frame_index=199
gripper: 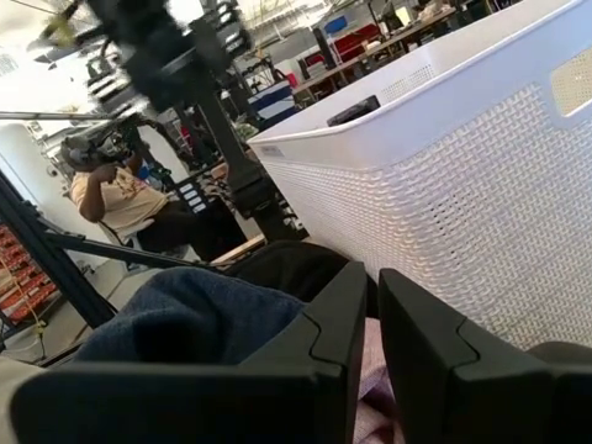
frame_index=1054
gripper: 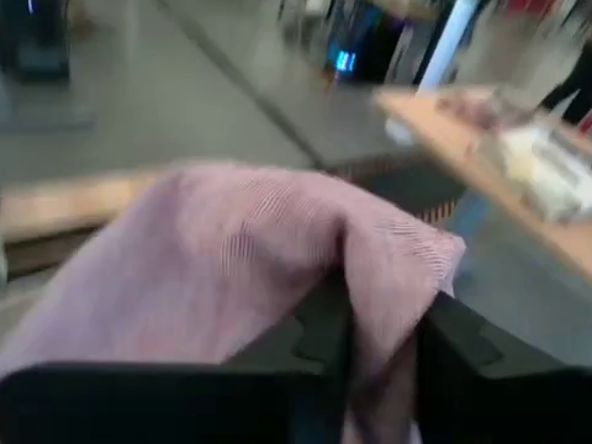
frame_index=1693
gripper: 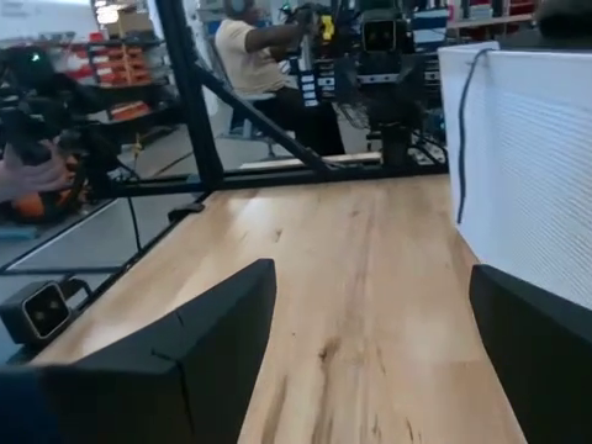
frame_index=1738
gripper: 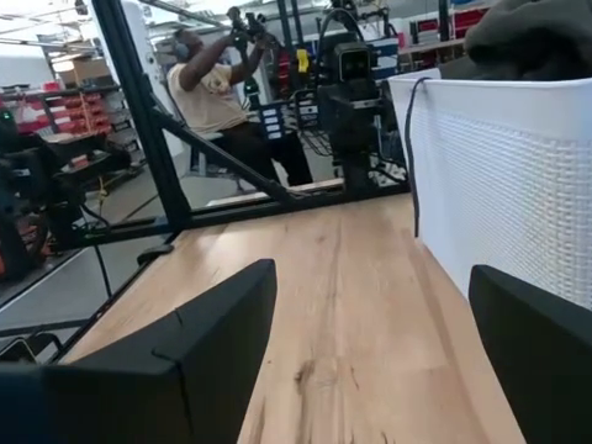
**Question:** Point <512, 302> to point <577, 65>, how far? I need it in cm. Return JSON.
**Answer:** {"estimate_cm": 27.6}

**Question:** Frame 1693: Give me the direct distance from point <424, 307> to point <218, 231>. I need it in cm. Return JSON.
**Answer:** {"estimate_cm": 35.6}

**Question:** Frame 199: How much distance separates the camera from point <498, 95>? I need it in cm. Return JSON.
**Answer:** {"estimate_cm": 18.8}

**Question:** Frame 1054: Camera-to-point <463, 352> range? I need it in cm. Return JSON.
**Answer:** {"estimate_cm": 6.1}

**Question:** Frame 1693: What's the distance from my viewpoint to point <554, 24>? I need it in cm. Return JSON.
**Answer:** {"estimate_cm": 29.2}

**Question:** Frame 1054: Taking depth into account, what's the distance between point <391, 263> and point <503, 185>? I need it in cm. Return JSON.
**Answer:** {"estimate_cm": 104.1}

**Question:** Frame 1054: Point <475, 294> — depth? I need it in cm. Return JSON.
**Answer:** {"estimate_cm": 171.4}

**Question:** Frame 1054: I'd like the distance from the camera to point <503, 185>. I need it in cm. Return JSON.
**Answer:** {"estimate_cm": 98.4}

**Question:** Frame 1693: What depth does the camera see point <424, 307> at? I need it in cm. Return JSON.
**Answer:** {"estimate_cm": 37.5}

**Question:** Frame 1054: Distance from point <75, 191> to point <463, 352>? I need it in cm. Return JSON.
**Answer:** {"estimate_cm": 75.2}

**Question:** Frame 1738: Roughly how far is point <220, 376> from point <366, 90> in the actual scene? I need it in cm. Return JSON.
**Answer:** {"estimate_cm": 55.7}

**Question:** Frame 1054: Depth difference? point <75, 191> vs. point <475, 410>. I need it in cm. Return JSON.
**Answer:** {"estimate_cm": 64.2}

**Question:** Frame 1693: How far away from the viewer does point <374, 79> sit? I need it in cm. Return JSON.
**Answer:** {"estimate_cm": 54.2}

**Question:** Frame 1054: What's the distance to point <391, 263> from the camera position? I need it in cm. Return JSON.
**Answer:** {"estimate_cm": 8.6}

